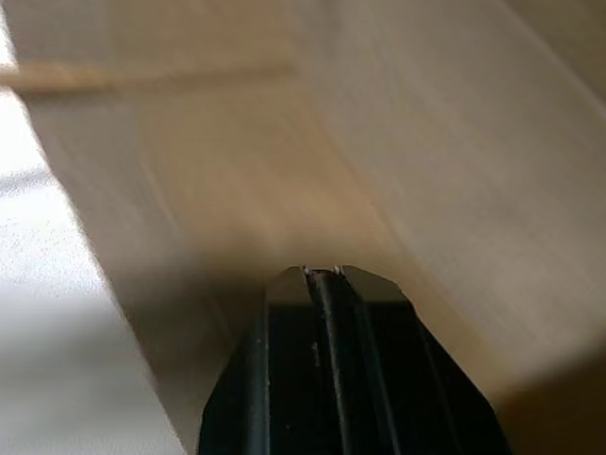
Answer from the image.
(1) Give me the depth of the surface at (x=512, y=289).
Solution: 12.0 cm.
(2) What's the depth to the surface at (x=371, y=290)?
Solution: 8.0 cm.
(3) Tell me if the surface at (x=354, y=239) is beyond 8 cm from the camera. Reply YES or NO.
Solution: YES.
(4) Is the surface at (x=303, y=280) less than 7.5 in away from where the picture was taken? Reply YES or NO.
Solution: YES.
